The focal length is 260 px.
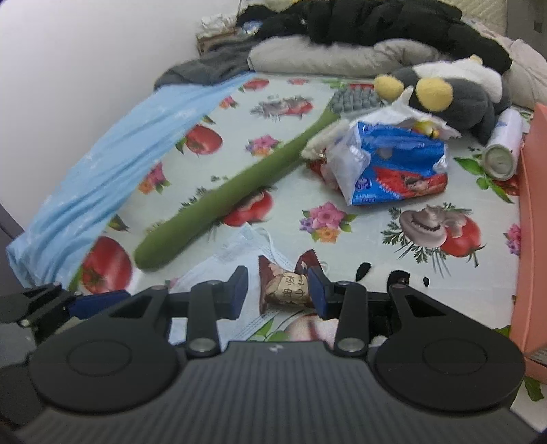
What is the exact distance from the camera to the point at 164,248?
0.259 m

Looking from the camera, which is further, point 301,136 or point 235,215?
point 301,136

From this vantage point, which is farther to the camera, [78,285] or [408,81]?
[408,81]

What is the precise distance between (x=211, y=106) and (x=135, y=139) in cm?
19.7

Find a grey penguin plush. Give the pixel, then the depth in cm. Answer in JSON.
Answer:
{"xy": [455, 92], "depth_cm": 25.6}

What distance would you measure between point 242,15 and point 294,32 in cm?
114.8

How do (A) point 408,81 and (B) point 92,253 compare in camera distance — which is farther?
(A) point 408,81

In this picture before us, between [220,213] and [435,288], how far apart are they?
0.243 meters

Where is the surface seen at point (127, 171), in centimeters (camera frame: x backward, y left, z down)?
(-40.7, 27.7, -7.6)

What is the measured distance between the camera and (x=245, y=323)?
0.207m

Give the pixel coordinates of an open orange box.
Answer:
[533,239]

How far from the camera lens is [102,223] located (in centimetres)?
32.0

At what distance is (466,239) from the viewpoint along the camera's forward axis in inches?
8.67

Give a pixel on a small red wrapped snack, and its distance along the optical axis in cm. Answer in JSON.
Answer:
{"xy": [285, 290], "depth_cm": 19.1}

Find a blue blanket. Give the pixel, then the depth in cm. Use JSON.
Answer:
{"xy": [120, 154], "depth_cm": 47.5}

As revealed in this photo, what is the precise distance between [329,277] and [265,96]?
0.430 metres

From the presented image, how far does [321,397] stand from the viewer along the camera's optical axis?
0.142 ft

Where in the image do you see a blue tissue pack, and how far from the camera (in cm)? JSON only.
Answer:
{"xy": [393, 164], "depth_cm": 27.9}

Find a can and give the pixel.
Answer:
[503,150]

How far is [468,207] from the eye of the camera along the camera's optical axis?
24.8 cm

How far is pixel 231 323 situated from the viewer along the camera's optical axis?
0.209m

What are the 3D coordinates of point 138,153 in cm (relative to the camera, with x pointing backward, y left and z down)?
(-45.1, 28.2, -12.1)

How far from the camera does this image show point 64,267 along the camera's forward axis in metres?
0.285
